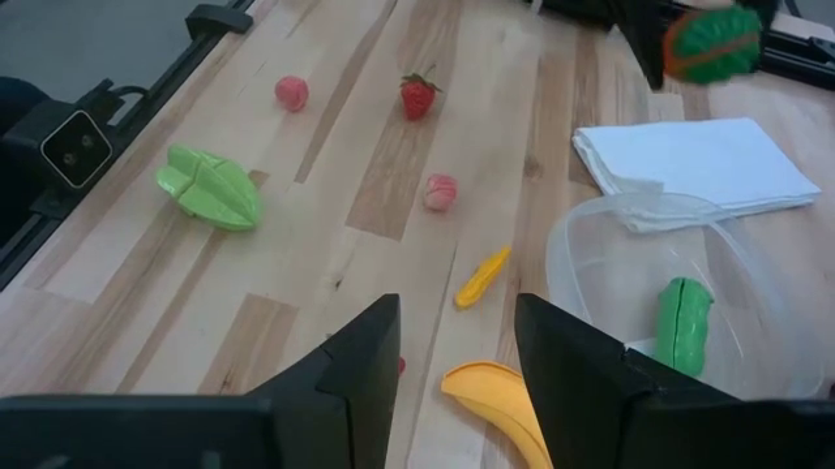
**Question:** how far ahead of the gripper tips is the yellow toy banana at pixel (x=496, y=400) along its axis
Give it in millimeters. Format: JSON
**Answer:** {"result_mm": 107}

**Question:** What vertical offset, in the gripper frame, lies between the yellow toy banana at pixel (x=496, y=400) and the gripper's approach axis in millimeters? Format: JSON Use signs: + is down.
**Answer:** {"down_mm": 123}

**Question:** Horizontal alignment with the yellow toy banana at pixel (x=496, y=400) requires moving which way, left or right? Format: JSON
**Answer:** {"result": "right"}

